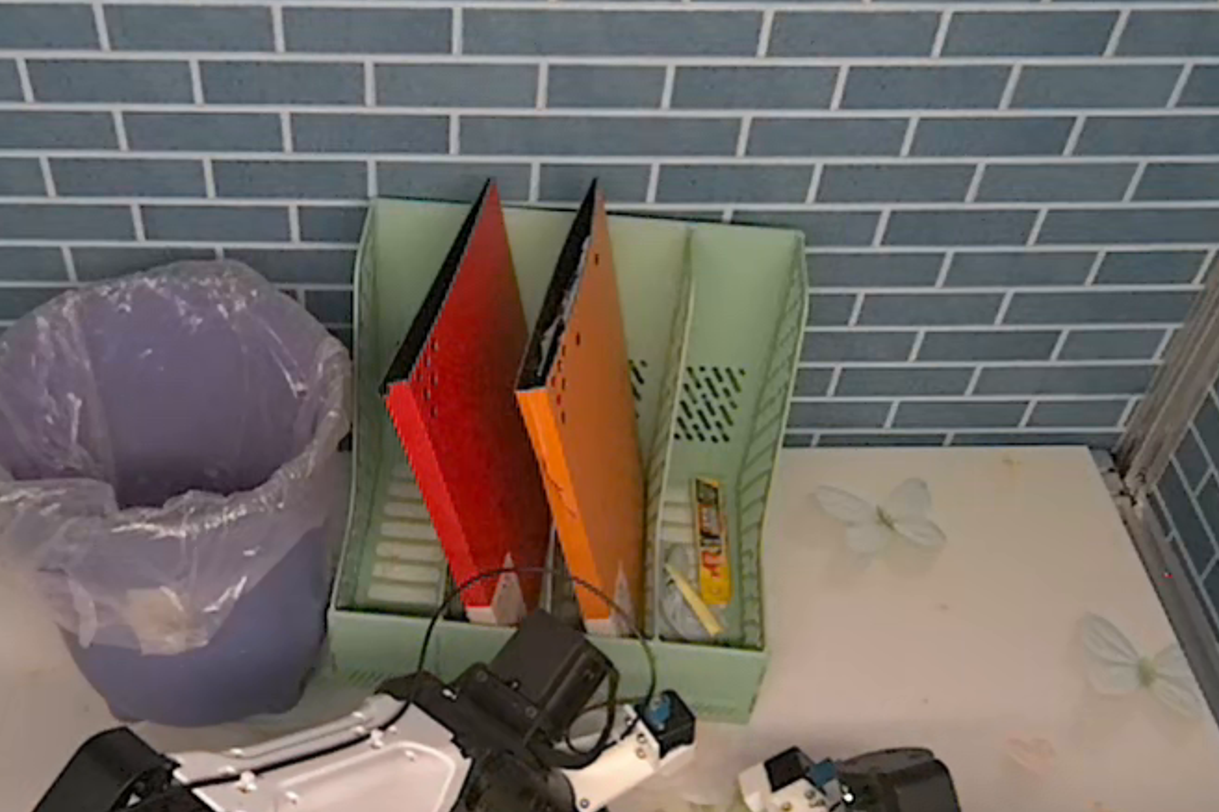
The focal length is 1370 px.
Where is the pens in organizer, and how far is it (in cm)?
(713, 584), 112.9 cm
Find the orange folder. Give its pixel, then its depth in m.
(574, 382), 0.879 m
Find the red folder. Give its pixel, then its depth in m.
(466, 403), 0.873 m
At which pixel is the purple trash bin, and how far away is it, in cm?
(153, 458), 104.0 cm
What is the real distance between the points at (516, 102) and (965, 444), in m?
0.56
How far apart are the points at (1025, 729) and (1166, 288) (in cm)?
39.4
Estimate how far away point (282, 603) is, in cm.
88.0
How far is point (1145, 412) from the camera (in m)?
1.23
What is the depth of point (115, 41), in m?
0.96
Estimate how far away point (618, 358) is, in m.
1.11
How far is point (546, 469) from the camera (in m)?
0.89
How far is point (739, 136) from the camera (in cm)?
101.9
